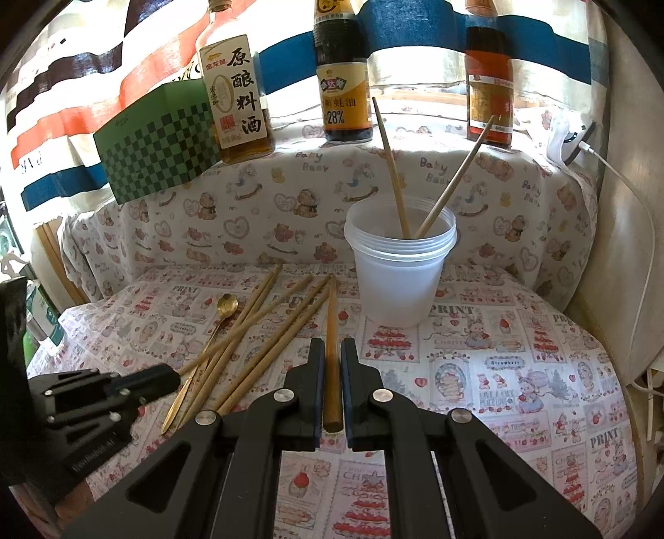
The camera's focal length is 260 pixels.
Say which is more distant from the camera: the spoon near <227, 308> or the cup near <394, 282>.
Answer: The spoon is farther.
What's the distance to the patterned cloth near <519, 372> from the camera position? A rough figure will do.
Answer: The camera is 18 cm from the patterned cloth near <519, 372>.
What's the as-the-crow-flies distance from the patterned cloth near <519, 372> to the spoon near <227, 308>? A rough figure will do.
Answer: It comes to 31 cm.
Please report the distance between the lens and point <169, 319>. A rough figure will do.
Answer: That's 28 cm.
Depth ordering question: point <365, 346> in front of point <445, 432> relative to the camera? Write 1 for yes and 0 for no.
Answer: 0
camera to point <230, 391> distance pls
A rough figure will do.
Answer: About 20 cm from the camera.
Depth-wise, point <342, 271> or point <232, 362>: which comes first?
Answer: It looks like point <232, 362> is nearer.
